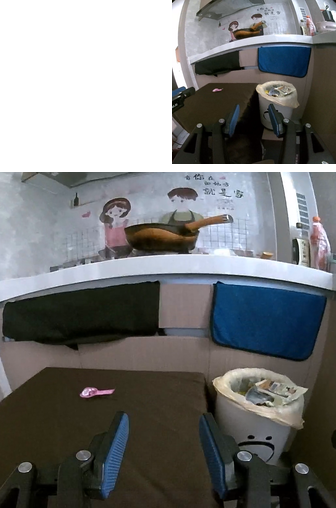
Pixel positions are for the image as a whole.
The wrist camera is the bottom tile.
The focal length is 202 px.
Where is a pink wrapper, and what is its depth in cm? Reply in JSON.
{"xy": [96, 392], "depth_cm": 49.4}
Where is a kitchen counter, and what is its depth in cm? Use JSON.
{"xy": [162, 271], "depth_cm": 49.3}
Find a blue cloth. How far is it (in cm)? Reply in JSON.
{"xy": [266, 319], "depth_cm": 51.4}
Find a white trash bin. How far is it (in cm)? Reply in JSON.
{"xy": [258, 420], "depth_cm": 38.2}
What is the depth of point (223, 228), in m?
0.874
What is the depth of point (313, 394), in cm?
57.6
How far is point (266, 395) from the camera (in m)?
0.444
